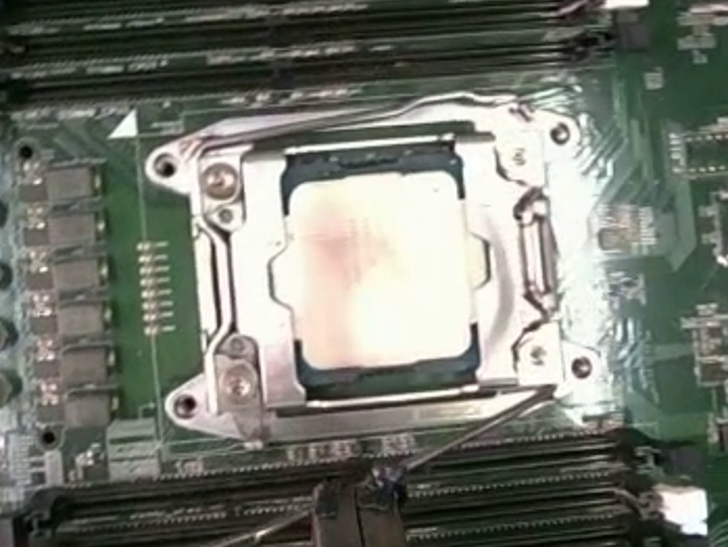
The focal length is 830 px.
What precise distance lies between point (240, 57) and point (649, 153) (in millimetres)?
103

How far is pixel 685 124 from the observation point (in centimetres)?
20.7

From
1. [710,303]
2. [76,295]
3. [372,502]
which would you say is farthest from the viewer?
[710,303]

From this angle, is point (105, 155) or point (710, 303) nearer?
point (105, 155)

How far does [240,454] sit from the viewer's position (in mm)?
197

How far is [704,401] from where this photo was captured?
21.1 centimetres

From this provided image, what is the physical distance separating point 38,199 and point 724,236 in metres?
0.166

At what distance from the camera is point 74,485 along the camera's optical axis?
0.193 metres

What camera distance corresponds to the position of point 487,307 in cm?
19.6

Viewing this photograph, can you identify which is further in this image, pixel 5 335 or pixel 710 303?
pixel 710 303

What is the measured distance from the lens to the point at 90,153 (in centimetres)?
18.9

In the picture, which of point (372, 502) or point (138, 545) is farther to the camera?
point (138, 545)

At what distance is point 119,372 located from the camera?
19.3 centimetres

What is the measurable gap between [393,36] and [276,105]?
33mm

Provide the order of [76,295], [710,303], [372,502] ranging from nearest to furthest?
[372,502], [76,295], [710,303]

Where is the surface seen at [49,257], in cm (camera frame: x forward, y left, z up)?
(18.8, 7.3, 0.4)

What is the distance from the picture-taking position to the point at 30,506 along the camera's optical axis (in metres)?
0.181

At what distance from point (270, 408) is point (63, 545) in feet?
0.185

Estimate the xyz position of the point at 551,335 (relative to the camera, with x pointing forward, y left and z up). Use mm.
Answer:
(200, -44, -14)

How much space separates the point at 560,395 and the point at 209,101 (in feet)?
0.358

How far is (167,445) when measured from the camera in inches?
7.67

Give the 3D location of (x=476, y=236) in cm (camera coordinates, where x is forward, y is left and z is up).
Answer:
(19.5, -2.6, 0.9)

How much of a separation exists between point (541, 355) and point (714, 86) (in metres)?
0.080
